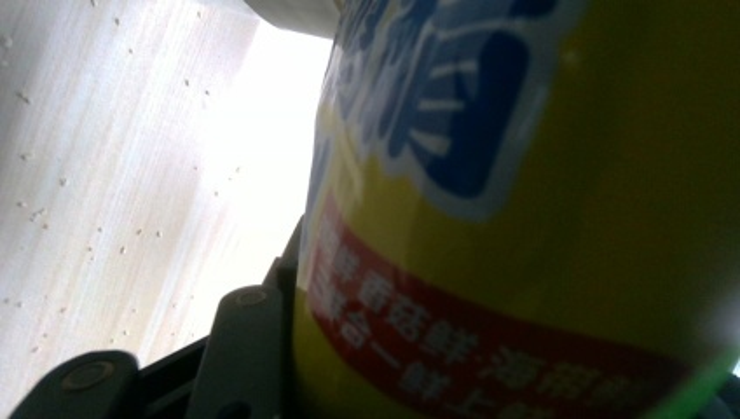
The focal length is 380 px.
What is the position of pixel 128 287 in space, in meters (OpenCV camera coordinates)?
(-0.132, 0.043, 0.206)

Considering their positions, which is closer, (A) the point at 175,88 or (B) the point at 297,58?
(A) the point at 175,88

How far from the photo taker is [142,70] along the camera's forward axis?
170 mm

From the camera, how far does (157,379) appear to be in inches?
2.71

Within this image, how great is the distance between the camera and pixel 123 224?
0.189 meters

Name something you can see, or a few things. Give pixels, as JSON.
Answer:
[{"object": "packet", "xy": [524, 219]}]

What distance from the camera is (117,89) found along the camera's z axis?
163 millimetres

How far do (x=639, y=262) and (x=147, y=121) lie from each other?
20.2 centimetres

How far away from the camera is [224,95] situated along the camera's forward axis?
225 millimetres

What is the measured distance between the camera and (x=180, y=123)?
20.2cm

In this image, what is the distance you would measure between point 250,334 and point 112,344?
0.191 meters

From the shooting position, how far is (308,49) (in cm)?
29.3

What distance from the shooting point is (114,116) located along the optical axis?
0.165 meters

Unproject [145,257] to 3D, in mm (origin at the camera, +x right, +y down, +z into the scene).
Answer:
(-125, 27, 210)

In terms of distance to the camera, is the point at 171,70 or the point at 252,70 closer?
the point at 171,70

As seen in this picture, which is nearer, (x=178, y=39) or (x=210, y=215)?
(x=178, y=39)

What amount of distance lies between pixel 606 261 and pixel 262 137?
262 millimetres

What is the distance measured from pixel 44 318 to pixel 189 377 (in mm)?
146
